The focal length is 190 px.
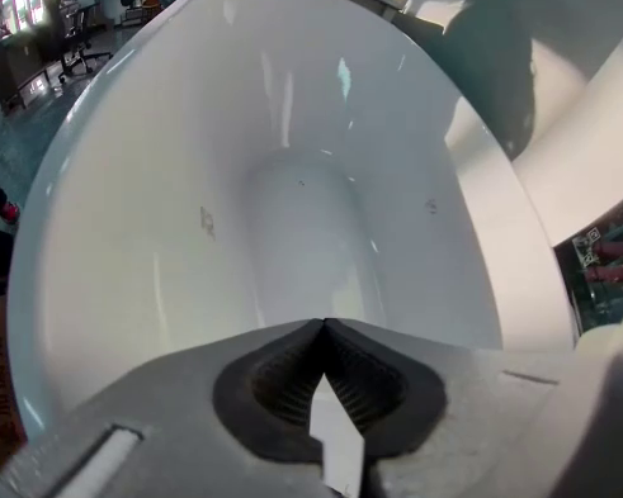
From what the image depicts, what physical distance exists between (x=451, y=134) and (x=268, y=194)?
553 millimetres

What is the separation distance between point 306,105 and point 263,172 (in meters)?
0.269

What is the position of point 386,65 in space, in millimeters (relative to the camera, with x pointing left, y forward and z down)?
(-236, 431, -595)

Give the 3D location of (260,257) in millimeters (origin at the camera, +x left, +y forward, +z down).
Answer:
(136, 507, 25)

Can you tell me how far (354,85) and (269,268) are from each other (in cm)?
63.6

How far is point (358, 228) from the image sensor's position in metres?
0.609

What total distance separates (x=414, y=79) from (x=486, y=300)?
65.6 cm

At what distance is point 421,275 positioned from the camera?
0.454 m

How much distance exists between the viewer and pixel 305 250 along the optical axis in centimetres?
54.5

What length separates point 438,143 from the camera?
39.7 centimetres

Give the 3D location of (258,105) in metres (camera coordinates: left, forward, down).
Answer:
(0.168, 0.479, -0.429)

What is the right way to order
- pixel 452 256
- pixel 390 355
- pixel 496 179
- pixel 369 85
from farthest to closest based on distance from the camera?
pixel 369 85 → pixel 452 256 → pixel 496 179 → pixel 390 355

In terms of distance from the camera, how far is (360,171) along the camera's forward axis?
641mm

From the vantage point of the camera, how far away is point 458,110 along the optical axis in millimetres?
333

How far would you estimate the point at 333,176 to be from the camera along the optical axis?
0.671 metres

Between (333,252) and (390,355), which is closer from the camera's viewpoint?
(390,355)

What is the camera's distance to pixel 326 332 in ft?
0.329

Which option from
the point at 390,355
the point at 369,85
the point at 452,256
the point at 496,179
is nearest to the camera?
the point at 390,355

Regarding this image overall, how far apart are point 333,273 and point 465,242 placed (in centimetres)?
34.6

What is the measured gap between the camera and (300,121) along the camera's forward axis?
21.89 inches

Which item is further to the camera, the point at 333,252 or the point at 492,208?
the point at 333,252

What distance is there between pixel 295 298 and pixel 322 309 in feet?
0.258

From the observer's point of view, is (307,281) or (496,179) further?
(307,281)
